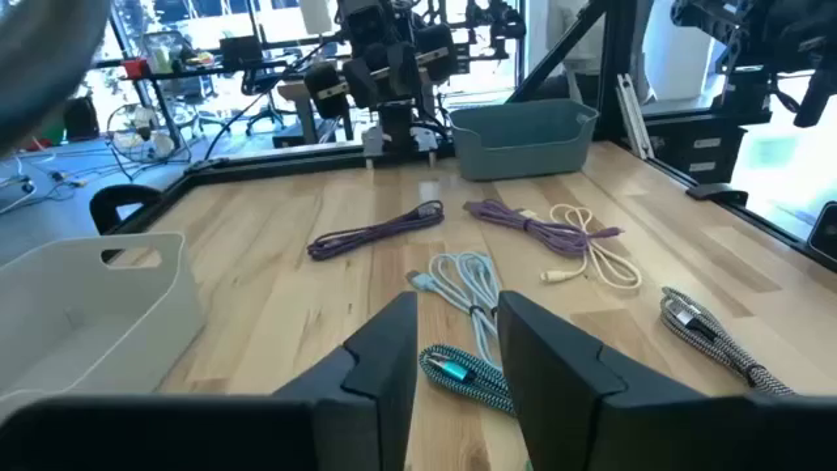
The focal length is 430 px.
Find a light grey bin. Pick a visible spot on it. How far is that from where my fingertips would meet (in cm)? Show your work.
Where the fingertips would meet: pixel (460, 313), depth ~ 11.0 cm
Light grey bin: pixel (539, 149), depth ~ 59.2 cm
Forward = object depth - fingertip depth = 59.2 - 11.0 = 48.2 cm
Right of the fingertips ~ 15.5 cm
Down from the fingertips ~ -14.5 cm
Total distance = sqrt(forward**2 + right**2 + down**2) = sqrt(48.2**2 + 15.5**2 + (-14.5)**2) = 52.7 cm
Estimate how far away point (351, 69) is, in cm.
49.6
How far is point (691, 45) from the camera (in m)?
3.755
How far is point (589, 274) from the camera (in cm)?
38.9
